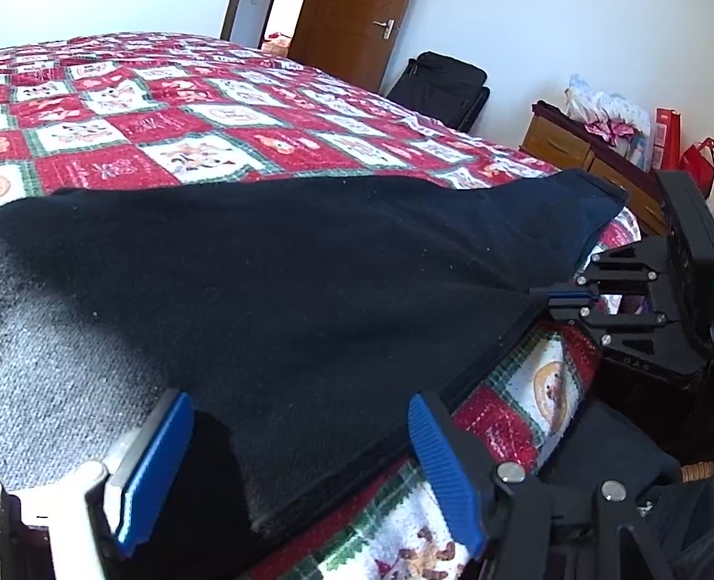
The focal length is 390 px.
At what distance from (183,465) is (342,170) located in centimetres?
27.0

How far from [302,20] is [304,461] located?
3.396m

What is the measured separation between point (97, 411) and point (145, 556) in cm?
4.6

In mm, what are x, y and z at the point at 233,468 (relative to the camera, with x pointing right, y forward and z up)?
(-36, 104, -55)

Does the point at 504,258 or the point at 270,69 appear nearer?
the point at 504,258

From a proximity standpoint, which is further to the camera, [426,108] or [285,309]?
[426,108]

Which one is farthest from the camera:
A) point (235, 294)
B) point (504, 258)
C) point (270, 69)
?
point (270, 69)

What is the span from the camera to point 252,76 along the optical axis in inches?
23.59

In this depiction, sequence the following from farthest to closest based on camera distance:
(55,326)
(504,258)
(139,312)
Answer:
(504,258) > (139,312) > (55,326)

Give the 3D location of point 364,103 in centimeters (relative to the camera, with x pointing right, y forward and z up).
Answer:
(2.6, 70.9, 37.3)

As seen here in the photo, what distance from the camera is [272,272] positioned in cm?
16.4

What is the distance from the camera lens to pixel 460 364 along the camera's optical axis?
182 millimetres

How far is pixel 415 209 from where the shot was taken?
0.878ft

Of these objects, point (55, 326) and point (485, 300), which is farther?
point (485, 300)

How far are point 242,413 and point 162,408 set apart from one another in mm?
30

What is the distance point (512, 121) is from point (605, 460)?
228.4 cm

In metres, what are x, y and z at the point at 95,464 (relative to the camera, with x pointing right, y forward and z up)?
(-0.058, 0.065, -0.040)

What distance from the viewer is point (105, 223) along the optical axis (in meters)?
0.131

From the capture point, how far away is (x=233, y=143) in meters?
0.292

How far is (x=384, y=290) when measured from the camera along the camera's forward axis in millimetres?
192

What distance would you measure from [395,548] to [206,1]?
9.143 ft

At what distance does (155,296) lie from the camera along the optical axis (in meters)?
0.127

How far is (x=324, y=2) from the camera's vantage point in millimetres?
2412
